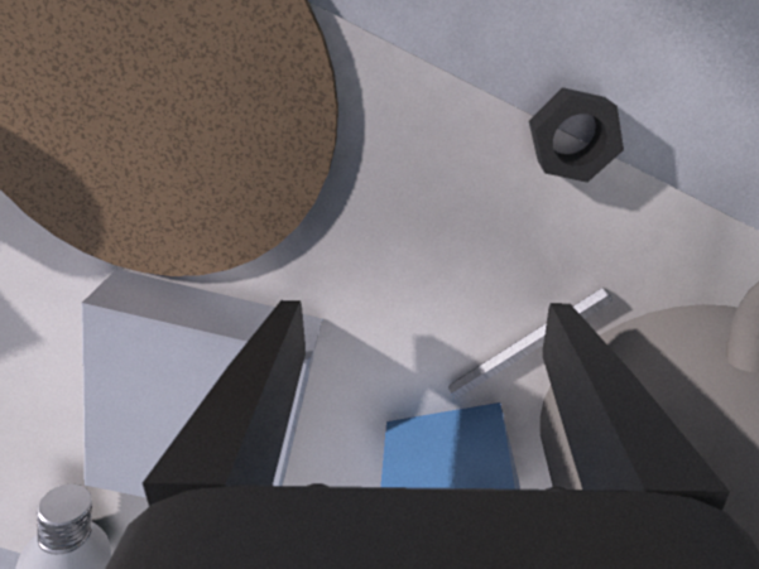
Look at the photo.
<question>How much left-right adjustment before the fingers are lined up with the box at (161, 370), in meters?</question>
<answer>left 0.075 m</answer>
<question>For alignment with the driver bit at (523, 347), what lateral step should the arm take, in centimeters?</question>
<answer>right 3.1 cm</answer>
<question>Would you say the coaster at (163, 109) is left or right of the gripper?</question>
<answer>left</answer>
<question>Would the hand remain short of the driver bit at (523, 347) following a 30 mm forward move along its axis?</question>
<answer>nope</answer>
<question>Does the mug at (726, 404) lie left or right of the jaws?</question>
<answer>right</answer>
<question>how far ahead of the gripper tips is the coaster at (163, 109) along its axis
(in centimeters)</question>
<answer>1.6 cm</answer>
